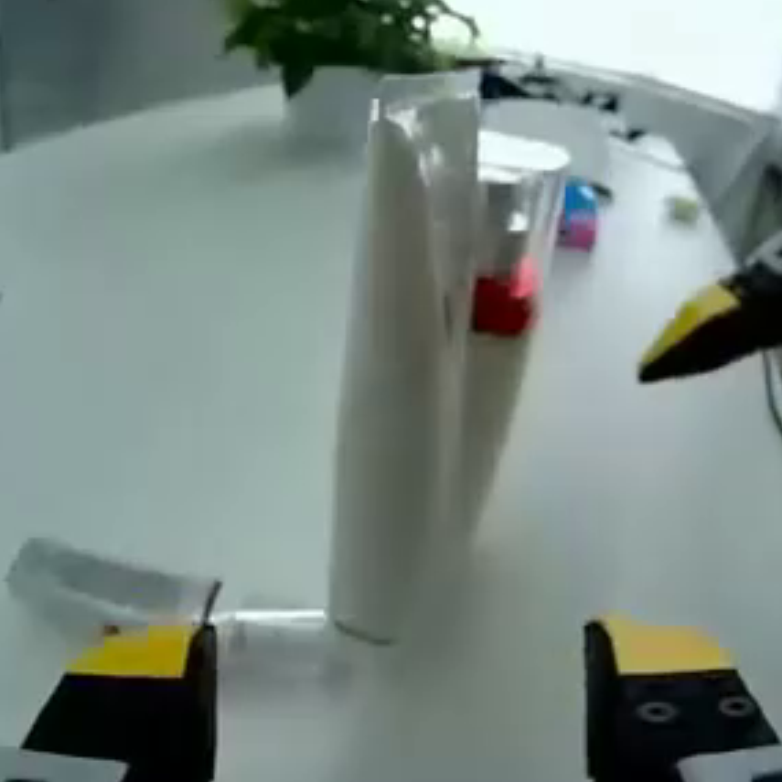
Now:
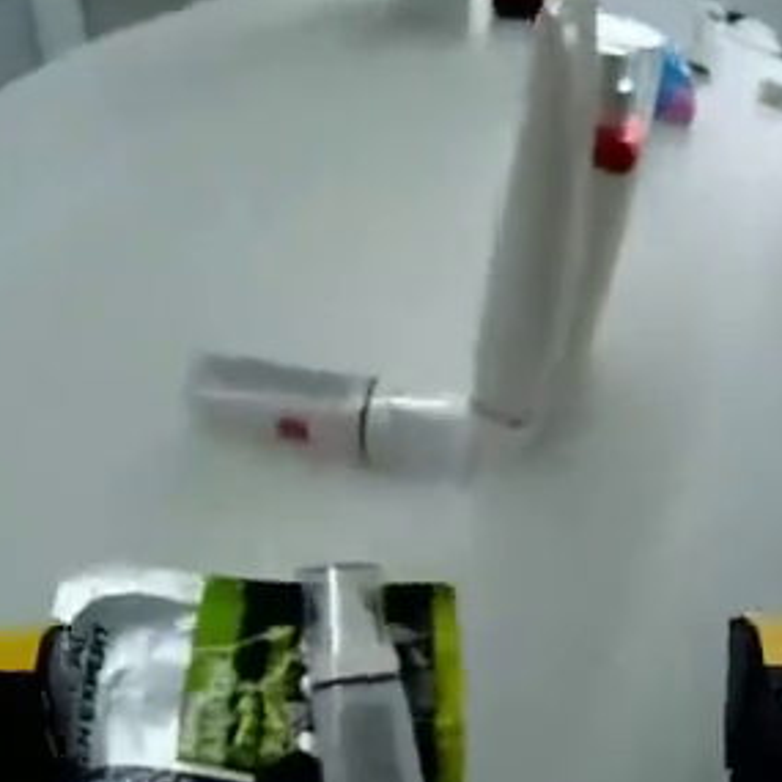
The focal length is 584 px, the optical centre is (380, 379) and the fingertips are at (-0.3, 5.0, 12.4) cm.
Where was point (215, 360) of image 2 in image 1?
[44, 553]
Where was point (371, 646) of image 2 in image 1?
out of view
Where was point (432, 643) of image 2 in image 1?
out of view
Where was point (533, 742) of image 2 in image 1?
out of view
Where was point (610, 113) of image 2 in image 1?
[498, 255]
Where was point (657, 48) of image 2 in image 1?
[558, 170]
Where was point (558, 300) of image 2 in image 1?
[431, 485]
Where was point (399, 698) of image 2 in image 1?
out of view
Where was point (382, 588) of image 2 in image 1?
out of view
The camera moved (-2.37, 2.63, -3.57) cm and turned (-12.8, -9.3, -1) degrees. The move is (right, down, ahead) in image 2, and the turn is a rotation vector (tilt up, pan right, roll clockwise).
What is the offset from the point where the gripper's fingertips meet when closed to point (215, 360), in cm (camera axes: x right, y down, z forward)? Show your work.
Same point in image 1: (44, 553)
Lens distortion: too large to triangulate
Estimated depth: about 25.1 cm
Right of the camera: about -7.3 cm
Down from the camera: about -0.8 cm
Offset = (right, down, depth) - fingertips = (-7.3, -0.8, 25.1) - (-0.3, 5.0, 12.4) = (-7.0, -5.8, 12.7) cm
Between the fingers? no
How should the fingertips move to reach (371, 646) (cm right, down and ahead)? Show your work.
Same point in image 1: out of view, so can't triangulate
Estimated depth: about 16.5 cm
Right of the camera: about -0.3 cm
Down from the camera: about 8.1 cm
Offset = (right, down, depth) - fingertips = (-0.3, 8.1, 16.5) - (-0.3, 5.0, 12.4) = (0.0, 3.1, 4.1) cm
Between the fingers? no
